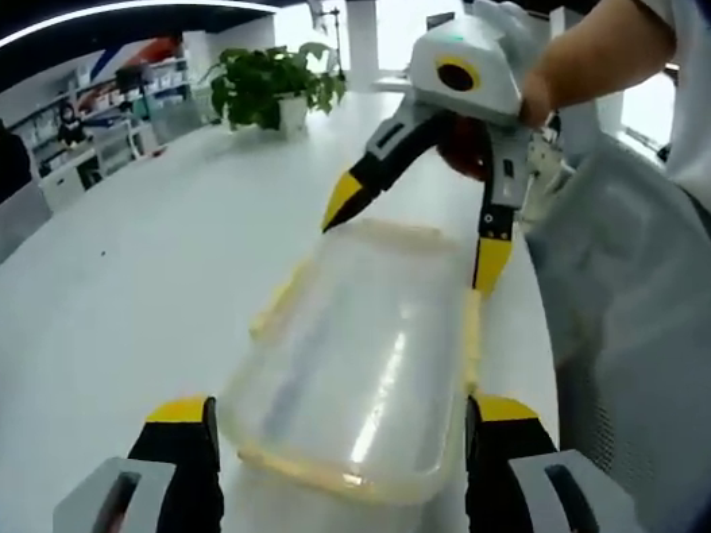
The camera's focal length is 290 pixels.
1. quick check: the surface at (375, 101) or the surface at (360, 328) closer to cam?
the surface at (360, 328)
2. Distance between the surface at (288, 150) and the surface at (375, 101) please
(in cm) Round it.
88 centimeters
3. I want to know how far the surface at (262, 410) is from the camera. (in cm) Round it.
16 centimeters
